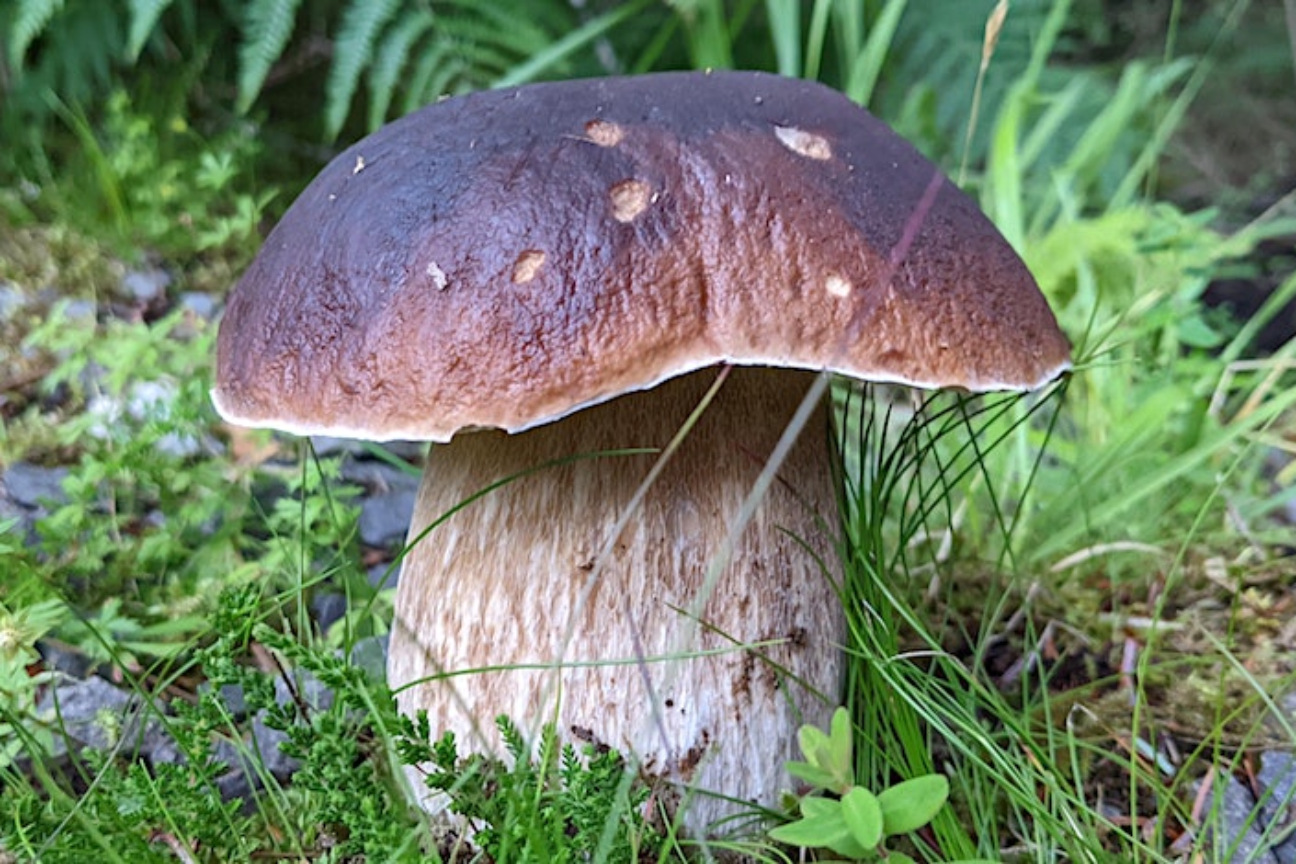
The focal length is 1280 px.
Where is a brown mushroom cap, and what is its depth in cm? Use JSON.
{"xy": [618, 263], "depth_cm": 21.1}
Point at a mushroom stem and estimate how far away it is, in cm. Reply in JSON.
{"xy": [638, 596], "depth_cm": 25.0}
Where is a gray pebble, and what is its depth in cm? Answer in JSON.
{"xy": [103, 717], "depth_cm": 26.7}
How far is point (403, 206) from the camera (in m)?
0.225
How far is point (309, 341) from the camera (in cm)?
22.2
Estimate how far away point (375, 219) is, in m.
0.226
